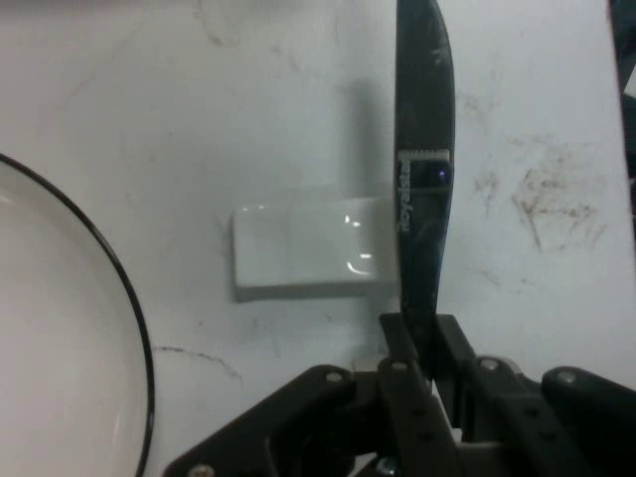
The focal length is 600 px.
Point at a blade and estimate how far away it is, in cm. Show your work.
Pixel: (424, 83)
Endpoints: (394, 160), (452, 161)
Apparent size = sqrt((452 - 394)^2 + (161 - 160)^2) = 58 px
True size ≈ 1.6 cm
Distance from the camera = focal length * true size / apparent size = 600 * 1.6 / 58 = 16.6 cm
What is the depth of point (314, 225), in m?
0.209
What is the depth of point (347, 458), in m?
0.133
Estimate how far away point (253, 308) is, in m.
0.225
